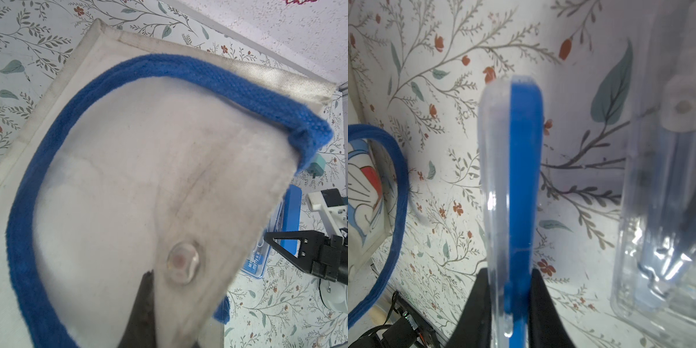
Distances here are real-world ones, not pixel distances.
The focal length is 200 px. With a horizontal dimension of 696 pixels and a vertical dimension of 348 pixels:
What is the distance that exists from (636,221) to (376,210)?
0.863ft

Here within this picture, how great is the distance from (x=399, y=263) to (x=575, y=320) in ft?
1.350

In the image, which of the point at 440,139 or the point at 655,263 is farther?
the point at 440,139

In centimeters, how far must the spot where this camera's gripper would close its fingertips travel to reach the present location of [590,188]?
6.4

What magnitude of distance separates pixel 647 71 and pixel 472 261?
222 millimetres

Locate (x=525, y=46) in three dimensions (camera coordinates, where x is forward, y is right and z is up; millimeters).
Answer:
(109, 1, 67)

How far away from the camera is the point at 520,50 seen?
11.1 cm

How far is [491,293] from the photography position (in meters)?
0.082

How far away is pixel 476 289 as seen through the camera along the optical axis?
78 millimetres

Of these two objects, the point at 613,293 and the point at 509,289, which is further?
the point at 613,293

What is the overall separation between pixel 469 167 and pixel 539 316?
0.416ft

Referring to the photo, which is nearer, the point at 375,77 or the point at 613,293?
the point at 613,293

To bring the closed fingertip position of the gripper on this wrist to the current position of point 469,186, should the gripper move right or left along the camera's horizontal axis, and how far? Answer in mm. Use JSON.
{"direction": "left", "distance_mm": 44}

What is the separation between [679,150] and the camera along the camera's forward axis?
0.087 metres

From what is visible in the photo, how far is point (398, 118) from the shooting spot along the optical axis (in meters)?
0.217

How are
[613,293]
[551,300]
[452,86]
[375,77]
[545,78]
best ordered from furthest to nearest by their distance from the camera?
[375,77] → [452,86] → [613,293] → [545,78] → [551,300]

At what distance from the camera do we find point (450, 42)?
0.454ft

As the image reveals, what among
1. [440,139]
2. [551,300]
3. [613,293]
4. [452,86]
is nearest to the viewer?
[551,300]

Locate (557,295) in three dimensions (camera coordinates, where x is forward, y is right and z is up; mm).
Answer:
(159, 28, -91)

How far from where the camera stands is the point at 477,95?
140mm

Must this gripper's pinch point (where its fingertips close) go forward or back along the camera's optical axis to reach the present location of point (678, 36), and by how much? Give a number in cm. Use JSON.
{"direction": "back", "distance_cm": 2.0}

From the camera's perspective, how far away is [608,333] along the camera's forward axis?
0.466ft

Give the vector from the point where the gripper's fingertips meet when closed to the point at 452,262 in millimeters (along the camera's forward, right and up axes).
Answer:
(158, -87, -60)

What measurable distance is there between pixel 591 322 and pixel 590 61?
0.162 meters

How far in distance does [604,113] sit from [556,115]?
2.5cm

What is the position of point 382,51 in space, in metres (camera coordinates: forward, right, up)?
(0.194, -0.147, 0.120)

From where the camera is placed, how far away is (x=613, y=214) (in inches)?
4.42
